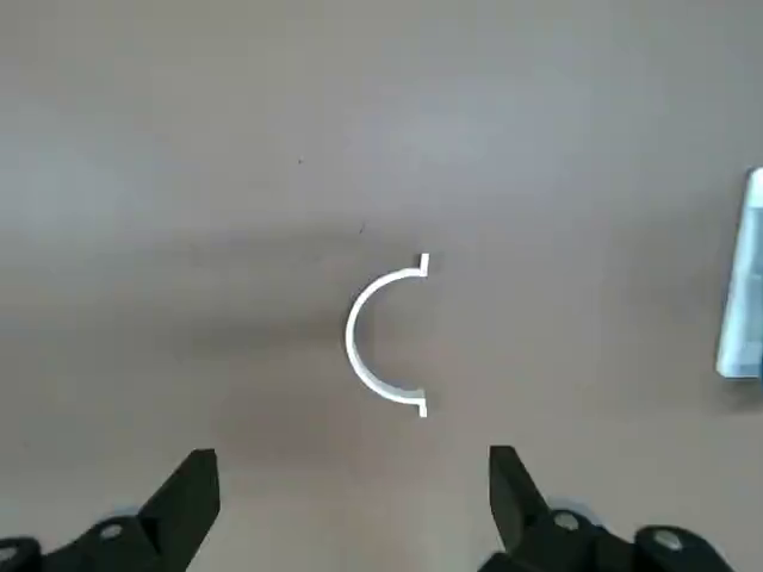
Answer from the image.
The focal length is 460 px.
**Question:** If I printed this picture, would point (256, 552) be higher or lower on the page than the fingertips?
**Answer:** lower

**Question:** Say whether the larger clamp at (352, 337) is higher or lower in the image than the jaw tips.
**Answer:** higher

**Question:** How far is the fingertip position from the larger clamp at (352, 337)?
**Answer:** 0.384 m

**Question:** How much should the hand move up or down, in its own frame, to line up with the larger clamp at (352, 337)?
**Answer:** down: 0.048 m

